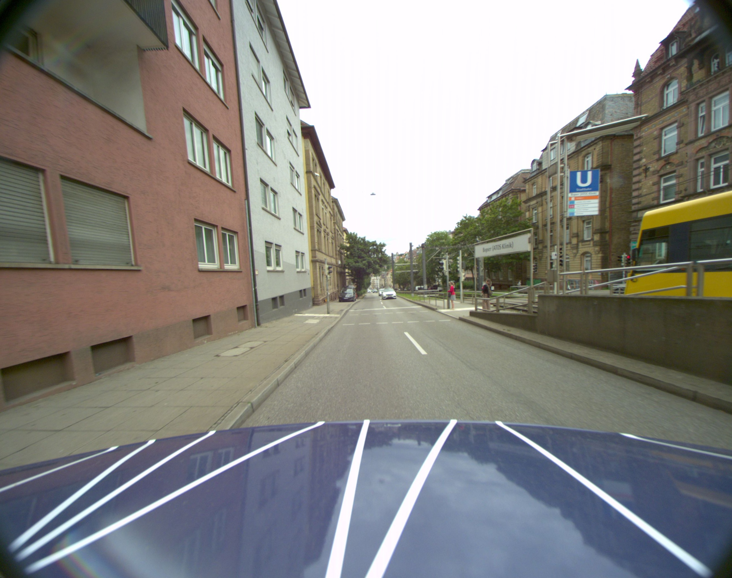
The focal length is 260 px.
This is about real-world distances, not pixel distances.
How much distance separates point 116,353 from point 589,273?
3698 cm

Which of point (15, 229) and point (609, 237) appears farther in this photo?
point (609, 237)

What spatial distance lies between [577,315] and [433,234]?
2269 inches

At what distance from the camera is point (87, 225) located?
4.19 meters

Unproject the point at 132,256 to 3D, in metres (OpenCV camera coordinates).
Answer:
(-4.47, -0.68, 4.89)

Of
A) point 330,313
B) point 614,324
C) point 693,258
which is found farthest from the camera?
point 330,313

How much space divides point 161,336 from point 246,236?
5011mm

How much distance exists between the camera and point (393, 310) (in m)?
18.6

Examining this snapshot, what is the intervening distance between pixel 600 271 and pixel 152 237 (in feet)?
117

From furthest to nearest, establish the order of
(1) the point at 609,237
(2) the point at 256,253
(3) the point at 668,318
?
(1) the point at 609,237
(2) the point at 256,253
(3) the point at 668,318

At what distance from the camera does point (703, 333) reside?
3423mm

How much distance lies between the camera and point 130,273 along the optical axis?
486 cm

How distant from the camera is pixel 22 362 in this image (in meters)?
3.27

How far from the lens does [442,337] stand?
8.45m

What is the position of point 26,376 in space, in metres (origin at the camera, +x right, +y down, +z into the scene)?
(-4.50, 1.12, 3.39)

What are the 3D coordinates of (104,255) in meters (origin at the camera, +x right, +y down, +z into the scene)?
(-4.54, -0.62, 4.43)

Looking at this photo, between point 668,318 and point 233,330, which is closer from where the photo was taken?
point 668,318

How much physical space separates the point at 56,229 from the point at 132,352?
2.29 m

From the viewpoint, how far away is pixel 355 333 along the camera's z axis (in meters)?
9.94

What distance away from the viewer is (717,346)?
3278 mm

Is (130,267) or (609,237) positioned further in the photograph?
(609,237)

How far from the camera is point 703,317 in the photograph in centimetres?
342

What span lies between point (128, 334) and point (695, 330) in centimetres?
896
